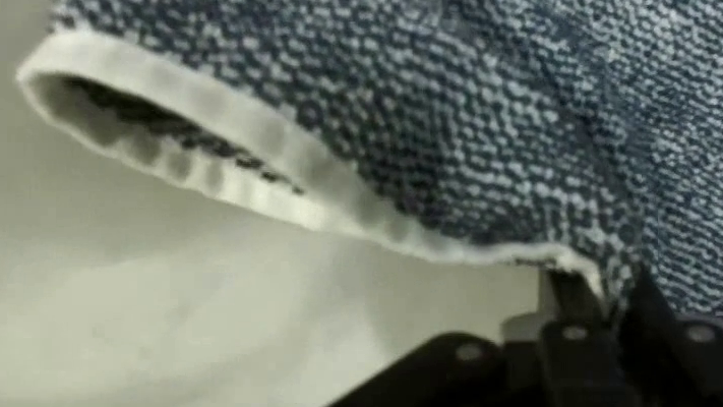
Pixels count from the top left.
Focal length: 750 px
Input: How far away does the point at column 399, row 379 sit from the point where this was shot?
Output: Around 11.3 cm.
Input: Find the depth of the point at column 258, row 349.
Output: Around 23.1 cm.
Input: Going by depth from the camera, is the point at column 21, row 172 the nearer one relative to the point at column 414, row 280?
Output: Yes.
Input: distance from camera to the point at column 459, row 224?
Output: Around 15.3 cm.
